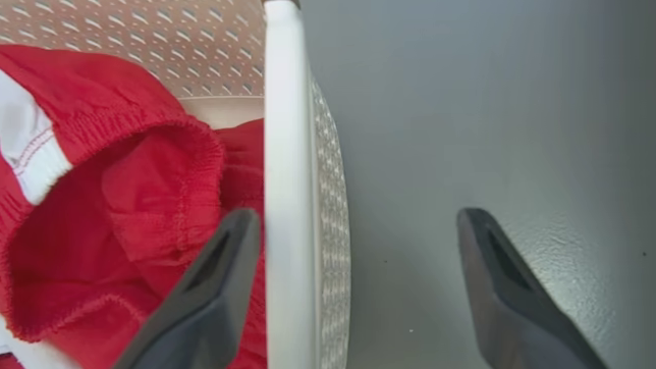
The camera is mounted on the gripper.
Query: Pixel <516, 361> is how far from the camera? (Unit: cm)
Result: Approx. 7.8 cm
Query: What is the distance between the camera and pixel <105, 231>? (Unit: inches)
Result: Approx. 7.6 in
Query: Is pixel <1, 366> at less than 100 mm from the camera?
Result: No
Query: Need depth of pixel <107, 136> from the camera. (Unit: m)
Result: Approx. 0.162 m
